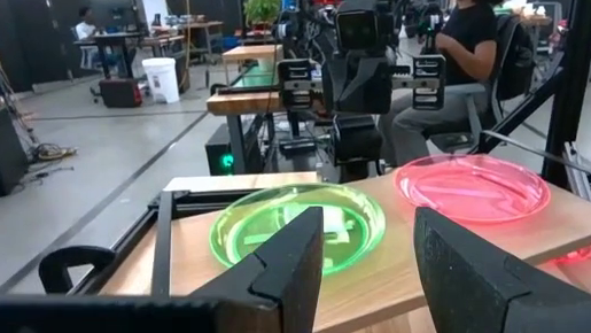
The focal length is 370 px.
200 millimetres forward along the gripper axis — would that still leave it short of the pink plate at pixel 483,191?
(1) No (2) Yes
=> 2
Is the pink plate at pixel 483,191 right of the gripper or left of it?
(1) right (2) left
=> 1
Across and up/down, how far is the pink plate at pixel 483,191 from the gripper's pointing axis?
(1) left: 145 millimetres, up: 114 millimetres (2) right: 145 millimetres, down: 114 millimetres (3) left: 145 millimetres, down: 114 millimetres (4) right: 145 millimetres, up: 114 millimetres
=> 2
